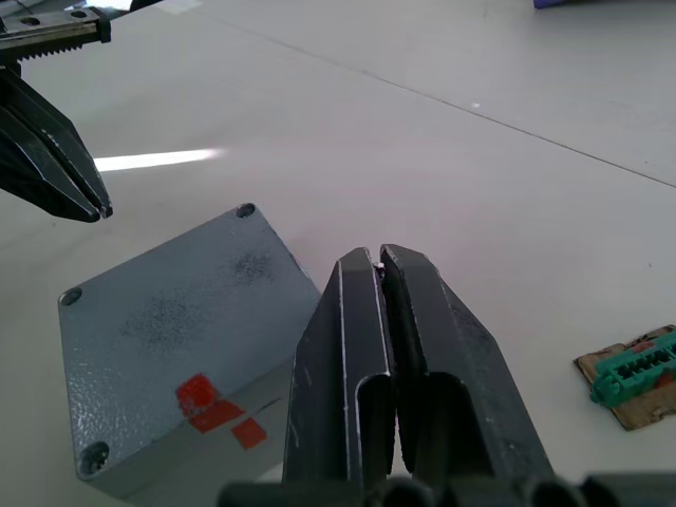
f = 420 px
Judging by depth only, is the point at (77, 27) nearer to the viewer than the point at (265, 300)? Write 1 for yes and 0 for no.
Answer: 0
Is the point at (124, 481) more than 20 cm from where the picture was taken? Write 1 for yes and 0 for no.
Answer: 0
How far away from the viewer does the point at (352, 333) sit? (in centimetres) No need to be exact. Use a full sentence.
Answer: The depth at the point at (352, 333) is 6 cm.
ok so the point at (94, 36) and the point at (138, 402), which one is further away from the camera in this shot
Use a full sentence.
Answer: Comparing how far the point at (94, 36) and the point at (138, 402) are from the camera, the farther is the point at (94, 36).
Distance, the point at (352, 333) to the point at (258, 377)? (in centimetres) No need to be exact. Use a full sentence.
Answer: Measured point to point, the point at (352, 333) and the point at (258, 377) are 5 cm apart.
From the camera, how far is the point at (258, 377)? (in centimetres) No need to be exact. Use a full sentence.
Answer: The point at (258, 377) is at a depth of 11 cm.
